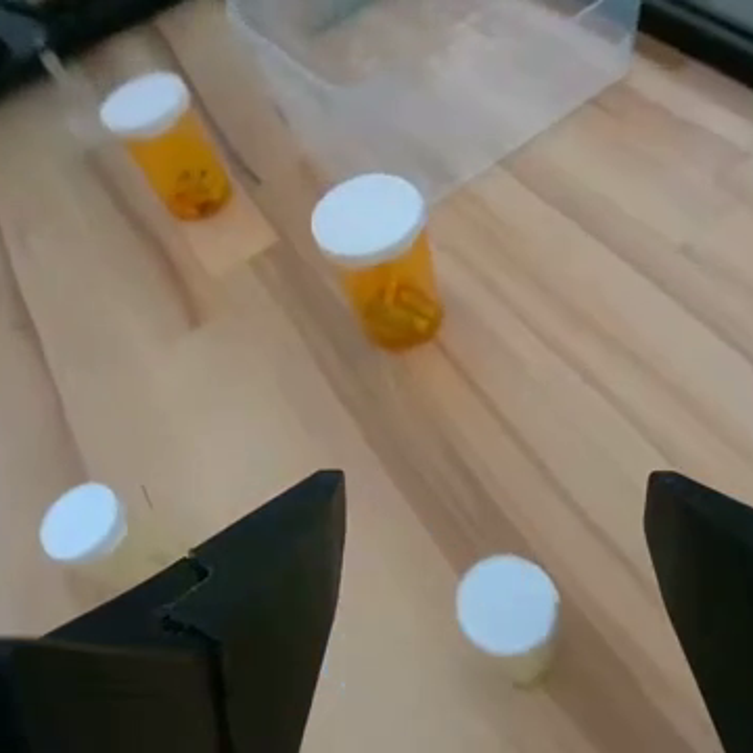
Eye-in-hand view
Ignore everything else; how wide is the small bottle at pixel (369, 218)?
A) 4 centimeters
B) 6 centimeters
A) 4 centimeters
6 centimeters of clearance, enough for the round white cap at pixel (84, 526)?
A) Yes
B) No
A) Yes
Let me know the length of the small bottle at pixel (369, 218).
A) 3 centimeters
B) 7 centimeters
B) 7 centimeters
If you stretched a string from the small bottle at pixel (369, 218) straight to the round white cap at pixel (84, 526), how long would it be?
A) 28 centimeters
B) 15 centimeters
B) 15 centimeters
